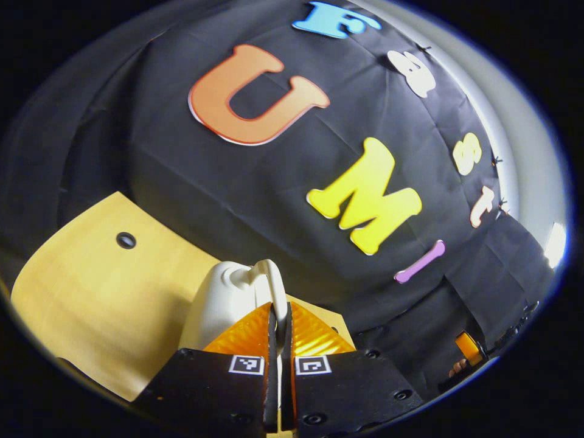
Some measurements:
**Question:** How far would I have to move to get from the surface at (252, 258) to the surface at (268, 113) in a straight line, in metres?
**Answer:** approx. 0.445 metres

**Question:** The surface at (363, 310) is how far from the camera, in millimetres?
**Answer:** approx. 789 millimetres

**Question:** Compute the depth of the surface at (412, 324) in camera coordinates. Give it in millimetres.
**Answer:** approx. 746 millimetres

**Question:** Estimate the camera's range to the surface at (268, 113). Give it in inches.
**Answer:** approx. 15.0 inches

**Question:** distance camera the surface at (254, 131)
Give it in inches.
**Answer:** approx. 15.5 inches

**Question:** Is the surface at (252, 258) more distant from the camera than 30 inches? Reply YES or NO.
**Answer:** NO

